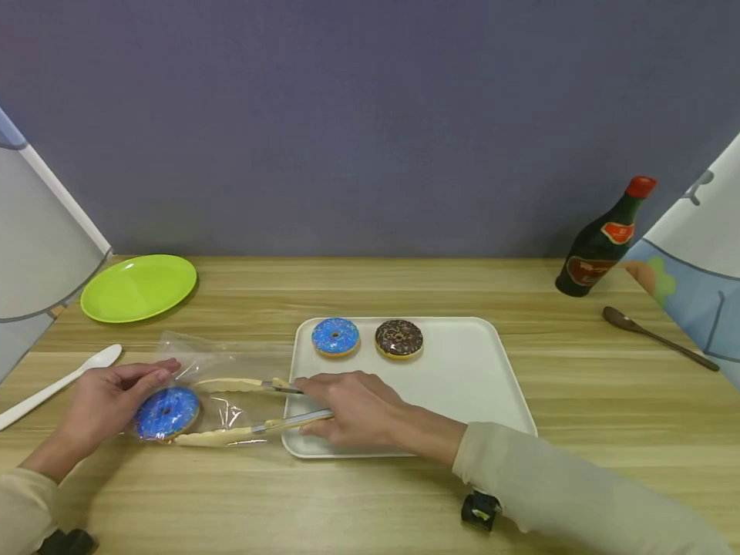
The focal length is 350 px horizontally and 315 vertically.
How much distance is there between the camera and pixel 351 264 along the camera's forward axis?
2.240ft

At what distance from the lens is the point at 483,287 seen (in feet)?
2.08

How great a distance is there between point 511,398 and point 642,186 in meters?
0.37

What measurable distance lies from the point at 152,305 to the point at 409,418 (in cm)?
44.0

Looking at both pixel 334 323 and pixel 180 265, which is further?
pixel 180 265

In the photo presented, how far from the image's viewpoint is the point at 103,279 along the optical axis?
54.8 cm

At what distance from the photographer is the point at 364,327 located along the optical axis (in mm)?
546

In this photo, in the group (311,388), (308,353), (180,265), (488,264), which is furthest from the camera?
(488,264)

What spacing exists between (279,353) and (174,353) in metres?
0.14

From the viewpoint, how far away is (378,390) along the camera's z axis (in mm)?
379

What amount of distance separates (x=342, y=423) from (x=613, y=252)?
19.08 inches

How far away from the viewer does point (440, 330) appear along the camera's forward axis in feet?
1.75

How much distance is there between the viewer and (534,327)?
1.837 feet

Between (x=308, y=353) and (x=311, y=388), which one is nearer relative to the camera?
(x=311, y=388)

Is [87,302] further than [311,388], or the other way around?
[87,302]

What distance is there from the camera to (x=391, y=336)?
500mm

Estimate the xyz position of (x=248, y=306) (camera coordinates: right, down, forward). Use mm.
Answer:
(-200, 53, 569)

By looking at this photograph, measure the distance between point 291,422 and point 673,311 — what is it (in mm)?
636

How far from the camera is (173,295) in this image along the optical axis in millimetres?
552

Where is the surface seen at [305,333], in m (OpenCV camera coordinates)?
(-0.098, 0.093, 0.524)

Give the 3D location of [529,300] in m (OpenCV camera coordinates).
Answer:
(0.278, 0.044, 0.612)

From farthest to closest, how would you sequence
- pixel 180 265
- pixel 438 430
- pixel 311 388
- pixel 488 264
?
pixel 488 264
pixel 180 265
pixel 311 388
pixel 438 430

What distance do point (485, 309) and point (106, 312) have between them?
1.971 feet
